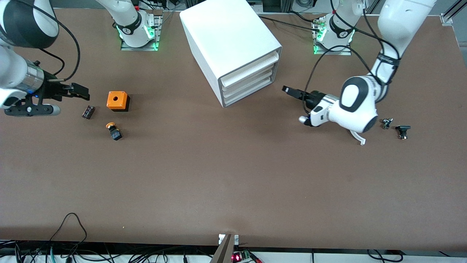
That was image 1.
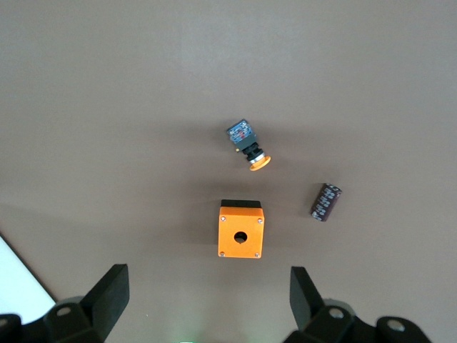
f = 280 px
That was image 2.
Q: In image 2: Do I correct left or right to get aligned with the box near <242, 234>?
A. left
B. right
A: B. right
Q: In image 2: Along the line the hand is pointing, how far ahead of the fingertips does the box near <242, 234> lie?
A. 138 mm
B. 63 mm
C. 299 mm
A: C. 299 mm
